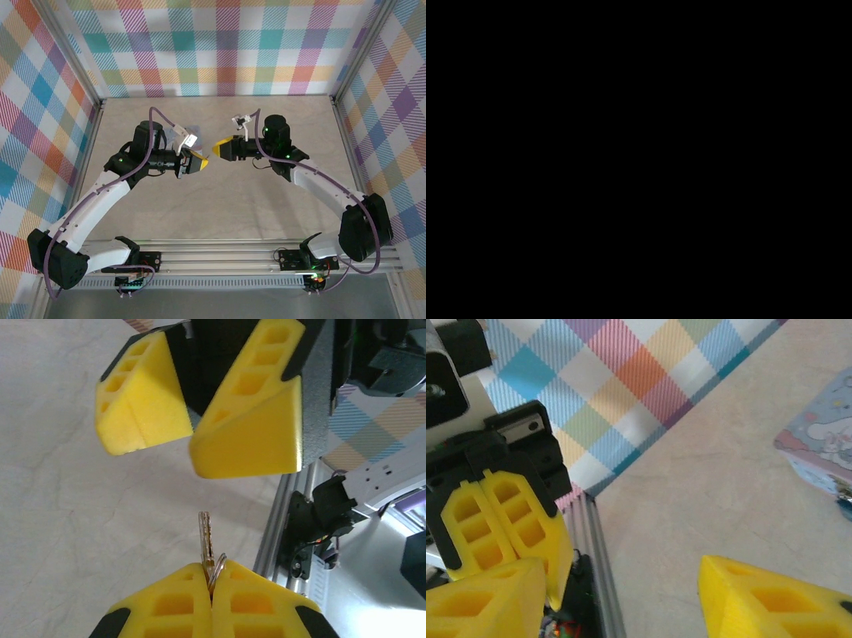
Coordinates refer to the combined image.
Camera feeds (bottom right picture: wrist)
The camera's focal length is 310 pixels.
The along-axis distance from the fingertips to the tin at (829, 444) works out to 8.3 inches.
The padlock at (851, 503) lies roughly 12.1 inches from the fingertips.
For alignment with the tin at (829, 444), the direction of travel is right.
